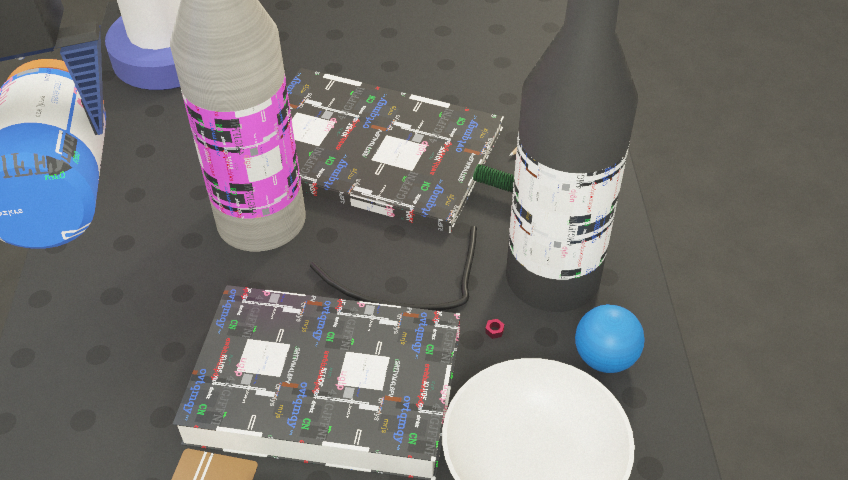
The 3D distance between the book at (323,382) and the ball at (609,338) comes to 203 mm.
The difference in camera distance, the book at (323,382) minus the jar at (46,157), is 111 mm.
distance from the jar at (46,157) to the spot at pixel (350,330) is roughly 245 mm
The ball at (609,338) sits 654 mm from the camera.
